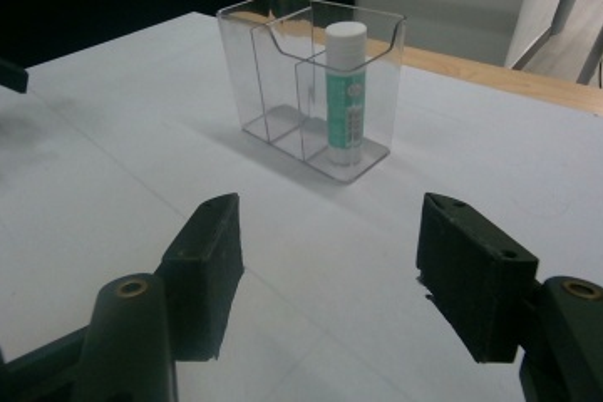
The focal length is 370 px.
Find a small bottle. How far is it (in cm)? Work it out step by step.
Position in the image: (345, 34)
Opposite edges: (345, 22), (345, 164)
Apparent size = 164 - 22 = 142 px
True size ~ 9.0 cm
Depth = focal length * true size / apparent size = 370 * 9.0 / 142 = 23.5 cm
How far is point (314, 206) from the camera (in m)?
0.25
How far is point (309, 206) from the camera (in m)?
0.25
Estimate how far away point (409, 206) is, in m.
0.25
